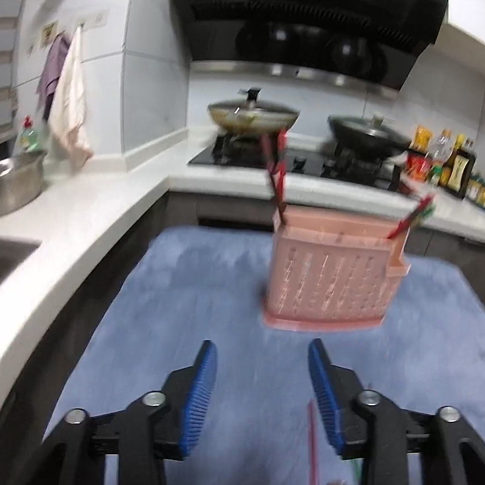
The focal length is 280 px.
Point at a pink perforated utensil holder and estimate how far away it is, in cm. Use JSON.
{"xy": [336, 267], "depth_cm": 31.2}
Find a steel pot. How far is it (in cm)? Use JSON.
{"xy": [256, 117], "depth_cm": 74.7}
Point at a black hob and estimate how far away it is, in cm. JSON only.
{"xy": [236, 151], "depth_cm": 87.2}
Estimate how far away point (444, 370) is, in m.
0.32
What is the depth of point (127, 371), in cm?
29.0
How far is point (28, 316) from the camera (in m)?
0.25
